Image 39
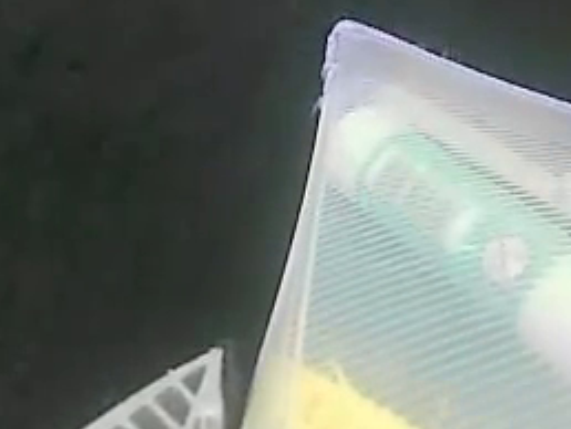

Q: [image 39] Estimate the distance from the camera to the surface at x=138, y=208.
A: The surface at x=138, y=208 sits about 26.9cm away.
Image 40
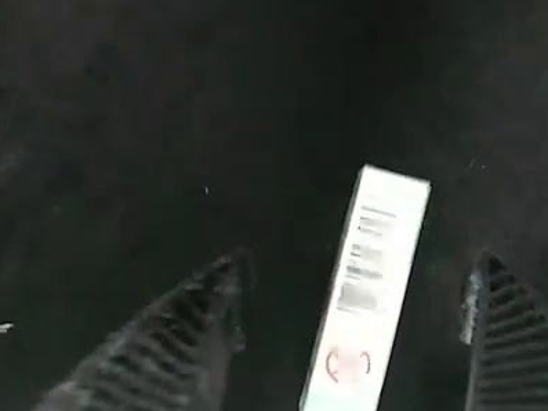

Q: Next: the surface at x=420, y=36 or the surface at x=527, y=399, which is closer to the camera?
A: The surface at x=527, y=399, by the look of it.
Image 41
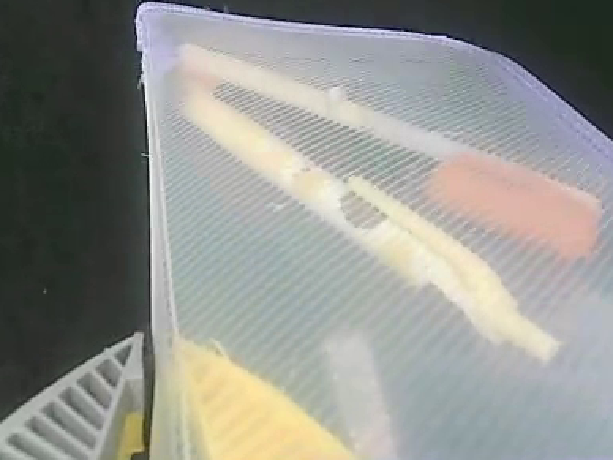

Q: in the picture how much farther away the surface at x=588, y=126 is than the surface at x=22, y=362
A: Around 5.4cm, I think.
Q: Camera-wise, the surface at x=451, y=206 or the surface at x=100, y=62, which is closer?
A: Looks like the surface at x=451, y=206.
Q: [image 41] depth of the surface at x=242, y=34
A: Its depth is about 31.4cm.
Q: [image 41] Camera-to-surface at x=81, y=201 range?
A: It's about 30.5cm away.
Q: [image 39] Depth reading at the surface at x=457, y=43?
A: 28.3cm.
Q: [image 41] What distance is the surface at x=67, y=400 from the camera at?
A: Its depth is about 11.1cm.
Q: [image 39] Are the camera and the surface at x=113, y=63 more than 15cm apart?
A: yep
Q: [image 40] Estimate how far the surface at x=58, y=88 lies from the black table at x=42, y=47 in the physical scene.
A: Straight line: 1.4cm.
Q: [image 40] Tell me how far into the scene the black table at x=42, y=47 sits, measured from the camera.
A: I'd say 18.9cm.
